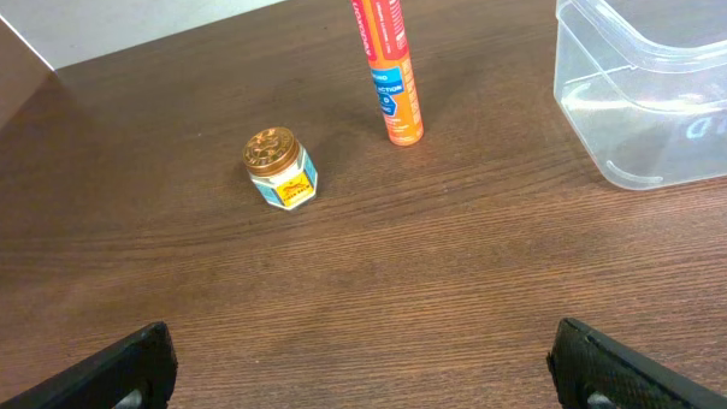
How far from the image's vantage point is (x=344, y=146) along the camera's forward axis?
1.068 ft

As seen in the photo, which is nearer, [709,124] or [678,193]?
[709,124]

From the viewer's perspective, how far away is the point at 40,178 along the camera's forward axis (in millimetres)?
427

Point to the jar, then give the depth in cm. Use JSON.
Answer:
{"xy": [279, 167], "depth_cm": 26.4}

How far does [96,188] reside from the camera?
0.385m

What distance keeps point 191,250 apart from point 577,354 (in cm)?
27.7

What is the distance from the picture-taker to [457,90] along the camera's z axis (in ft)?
1.088

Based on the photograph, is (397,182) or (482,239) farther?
(397,182)

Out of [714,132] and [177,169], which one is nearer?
[714,132]

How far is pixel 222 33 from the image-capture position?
21.41 inches

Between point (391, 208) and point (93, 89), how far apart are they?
506mm

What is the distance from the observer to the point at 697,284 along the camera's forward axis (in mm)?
191

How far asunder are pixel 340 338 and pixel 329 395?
30mm

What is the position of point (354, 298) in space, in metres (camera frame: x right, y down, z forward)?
(-0.005, 0.057, 0.237)

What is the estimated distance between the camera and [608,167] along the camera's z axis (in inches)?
9.30

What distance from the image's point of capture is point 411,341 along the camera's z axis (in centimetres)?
21.2

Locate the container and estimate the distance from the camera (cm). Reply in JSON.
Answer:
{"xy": [655, 101], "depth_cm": 17.9}

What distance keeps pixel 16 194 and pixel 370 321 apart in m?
0.432

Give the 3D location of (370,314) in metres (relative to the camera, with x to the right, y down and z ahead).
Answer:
(0.004, 0.064, 0.228)
